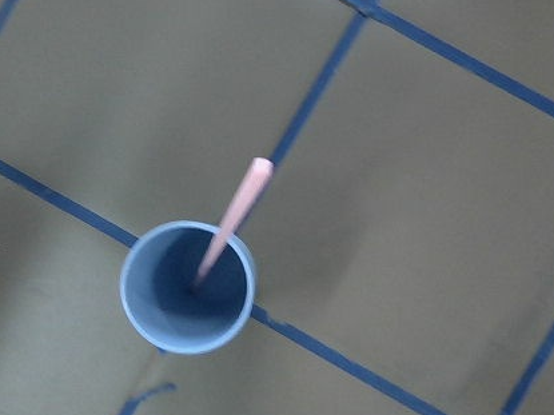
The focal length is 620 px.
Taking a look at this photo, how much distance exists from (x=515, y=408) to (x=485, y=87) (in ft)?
0.779

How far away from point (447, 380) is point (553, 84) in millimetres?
230

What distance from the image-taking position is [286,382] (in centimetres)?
46.6

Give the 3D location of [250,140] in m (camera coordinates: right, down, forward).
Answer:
(-0.020, -0.050, 0.469)

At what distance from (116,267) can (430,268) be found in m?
0.237

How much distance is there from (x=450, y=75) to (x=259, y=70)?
14.1cm

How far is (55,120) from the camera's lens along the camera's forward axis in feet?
1.576

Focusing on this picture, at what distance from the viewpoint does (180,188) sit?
1.551ft

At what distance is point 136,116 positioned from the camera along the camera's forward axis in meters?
0.475

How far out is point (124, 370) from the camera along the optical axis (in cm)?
47.6

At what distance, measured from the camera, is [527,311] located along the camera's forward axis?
1.485 ft

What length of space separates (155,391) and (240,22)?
0.289m

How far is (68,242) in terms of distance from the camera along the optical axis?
0.480m

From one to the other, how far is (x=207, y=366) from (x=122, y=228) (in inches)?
4.88

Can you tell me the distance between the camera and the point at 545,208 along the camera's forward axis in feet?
1.483

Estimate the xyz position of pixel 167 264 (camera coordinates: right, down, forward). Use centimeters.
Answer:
(-7.9, 4.1, 44.7)

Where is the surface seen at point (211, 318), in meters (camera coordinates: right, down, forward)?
(-0.047, 0.080, 0.444)

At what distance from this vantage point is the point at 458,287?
1.498 ft
